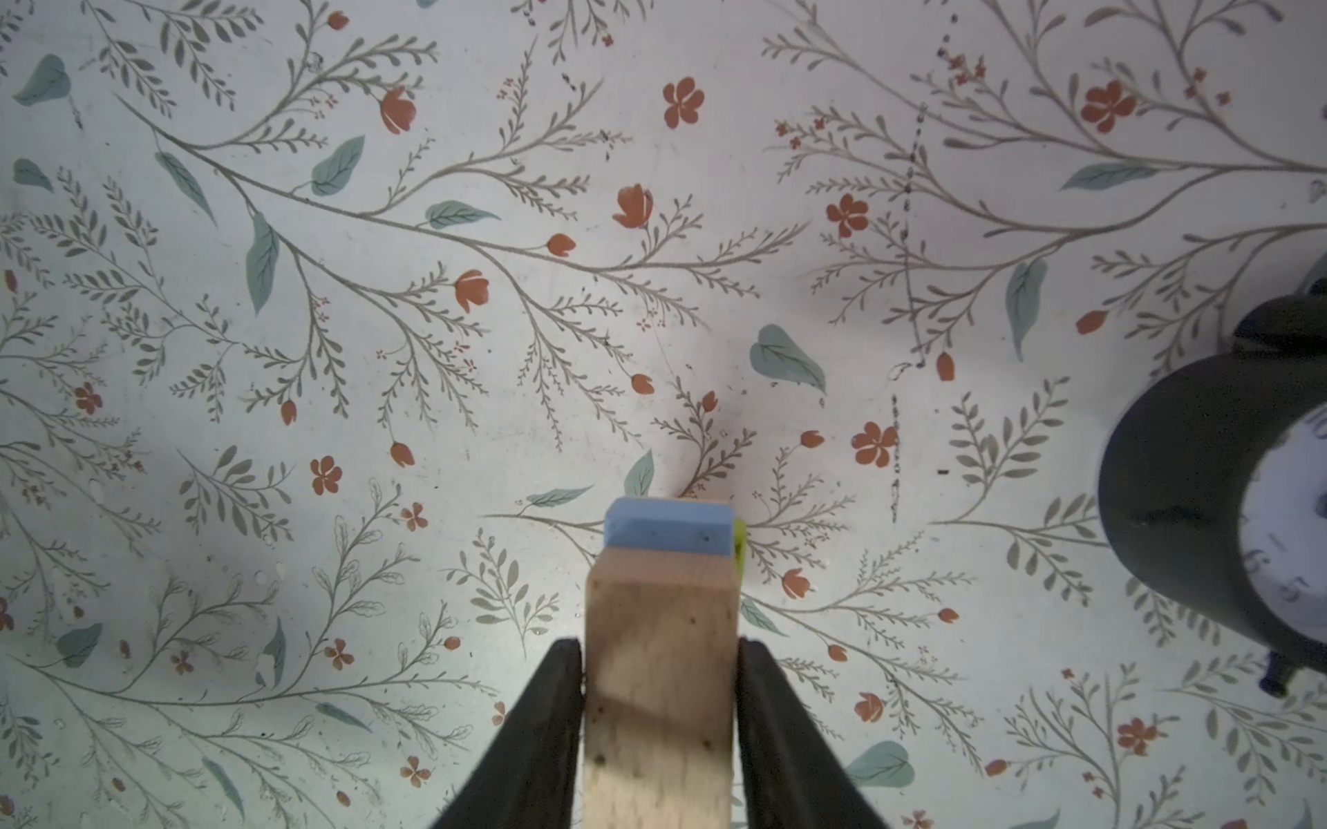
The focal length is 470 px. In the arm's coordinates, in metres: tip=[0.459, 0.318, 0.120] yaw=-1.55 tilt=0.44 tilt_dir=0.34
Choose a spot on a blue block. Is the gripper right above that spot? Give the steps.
Blue block: pixel (667, 527)
Where the gripper would land: (654, 669)
Error right in the image ≈ 0.002 m
Error up in the image ≈ 0.025 m
Image right, in the arm's axes = (cos(yaw), sin(yaw)) = (cos(-1.55), sin(-1.55)) = (0.021, -1.000)
Image up, in the arm's axes = (-sin(yaw), cos(yaw)) = (1.000, 0.021)
Move = error right · image right + error up · image up = 0.002 · (0.021, -1.000) + 0.025 · (1.000, 0.021) = (0.025, -0.001) m
New position = tip + move = (0.459, 0.318) + (0.025, -0.001) = (0.484, 0.317) m
Length of the move = √(0.025² + (-0.001)²) = 0.025 m
Lined up (within 0.02 m)? 0.025 ≥ 0.02, so no
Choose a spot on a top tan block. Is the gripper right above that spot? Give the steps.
Top tan block: pixel (661, 717)
Where the gripper would land: (654, 669)
Error right in the image ≈ 0.002 m
Error up in the image ≈ -0.005 m
Image right, in the arm's axes = (cos(yaw), sin(yaw)) = (cos(-1.55), sin(-1.55)) = (0.021, -1.000)
Image up, in the arm's axes = (-sin(yaw), cos(yaw)) = (1.000, 0.021)
Move = error right · image right + error up · image up = 0.002 · (0.021, -1.000) + (-0.005) · (1.000, 0.021) = (-0.005, -0.002) m
New position = tip + move = (0.459, 0.318) + (-0.005, -0.002) = (0.454, 0.316) m
Length of the move = √((-0.005)² + (-0.002)²) = 0.005 m
Lined up (within 0.02 m)? 0.005 < 0.02, so yes
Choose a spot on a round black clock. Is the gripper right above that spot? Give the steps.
Round black clock: pixel (1207, 503)
Where the gripper would land: (654, 669)
Error right in the image ≈ 0.151 m
Error up in the image ≈ 0.022 m
Image right, in the arm's axes = (cos(yaw), sin(yaw)) = (cos(-1.55), sin(-1.55)) = (0.021, -1.000)
Image up, in the arm's axes = (-sin(yaw), cos(yaw)) = (1.000, 0.021)
Move = error right · image right + error up · image up = 0.151 · (0.021, -1.000) + 0.022 · (1.000, 0.021) = (0.025, -0.151) m
New position = tip + move = (0.459, 0.318) + (0.025, -0.151) = (0.484, 0.167) m
Length of the move = √(0.025² + (-0.151)²) = 0.153 m
Lined up (within 0.02 m)? 0.153 ≥ 0.02, so no
